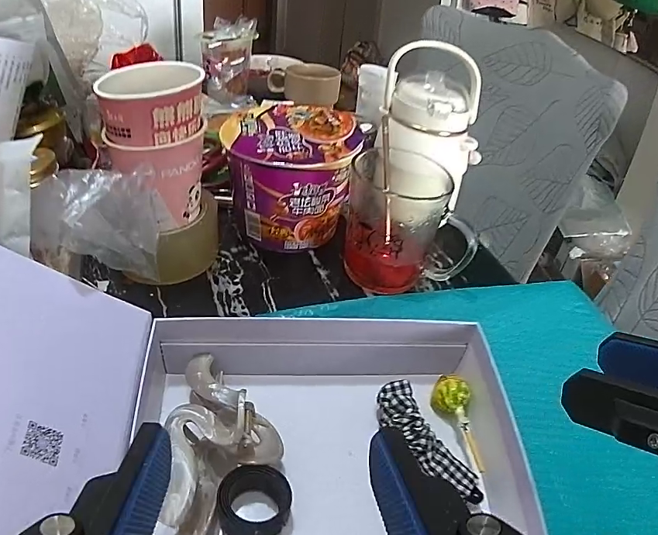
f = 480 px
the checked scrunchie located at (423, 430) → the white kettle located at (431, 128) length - 11.1 inches
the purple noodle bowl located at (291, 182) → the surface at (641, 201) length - 61.4 inches
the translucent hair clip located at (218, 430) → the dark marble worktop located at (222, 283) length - 7.3 inches
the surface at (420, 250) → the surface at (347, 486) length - 8.1 inches
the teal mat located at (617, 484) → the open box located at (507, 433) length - 5.1 inches
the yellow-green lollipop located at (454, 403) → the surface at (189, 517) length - 7.4 inches
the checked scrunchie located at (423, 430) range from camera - 11.0 inches
